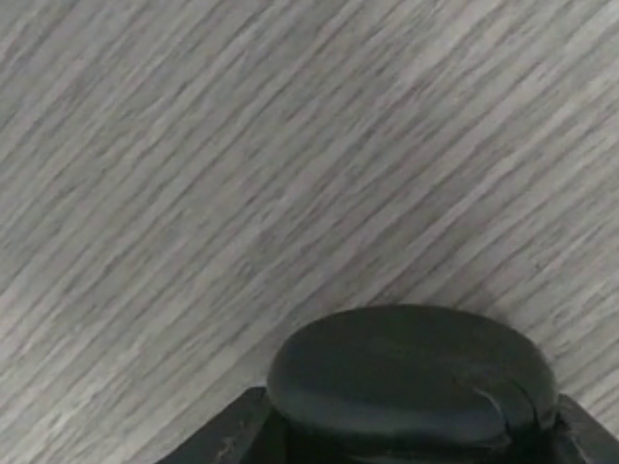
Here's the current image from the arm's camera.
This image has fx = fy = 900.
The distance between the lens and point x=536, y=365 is 0.128 m.
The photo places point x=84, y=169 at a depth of 0.151 m.
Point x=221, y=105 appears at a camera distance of 0.144 m.
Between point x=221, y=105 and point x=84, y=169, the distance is 0.026 m.
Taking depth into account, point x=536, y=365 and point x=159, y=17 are 0.077 m apart.
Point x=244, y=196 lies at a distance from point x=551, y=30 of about 0.054 m.
